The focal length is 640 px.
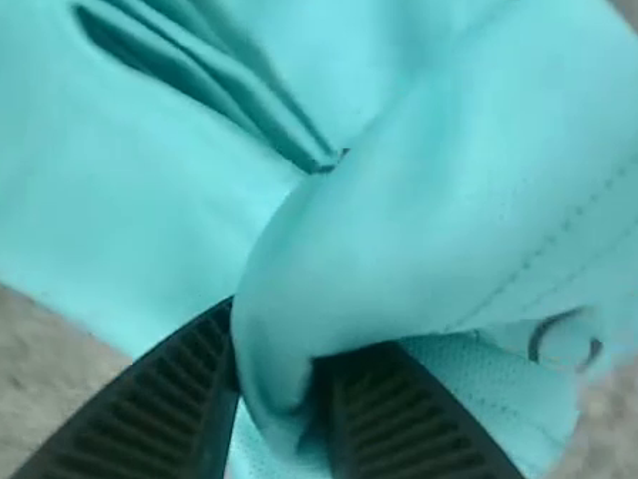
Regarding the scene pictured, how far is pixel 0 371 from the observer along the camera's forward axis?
0.182 m

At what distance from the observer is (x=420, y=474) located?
0.087m

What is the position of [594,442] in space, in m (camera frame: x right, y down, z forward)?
(0.081, 0.059, 0.191)

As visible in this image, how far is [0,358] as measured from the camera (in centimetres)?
18.0

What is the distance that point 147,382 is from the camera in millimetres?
102

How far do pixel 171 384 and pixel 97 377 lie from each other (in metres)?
0.089

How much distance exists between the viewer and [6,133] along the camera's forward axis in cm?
16.3

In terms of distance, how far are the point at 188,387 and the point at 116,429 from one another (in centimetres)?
1.4

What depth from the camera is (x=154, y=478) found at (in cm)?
8.5

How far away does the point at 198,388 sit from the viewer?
0.339 feet

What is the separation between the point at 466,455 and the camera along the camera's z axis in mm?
90

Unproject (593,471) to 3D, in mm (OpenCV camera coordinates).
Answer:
(82, 69, 196)

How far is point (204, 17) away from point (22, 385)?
11.3cm

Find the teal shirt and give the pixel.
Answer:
(429, 191)

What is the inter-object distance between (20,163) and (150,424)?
0.100m
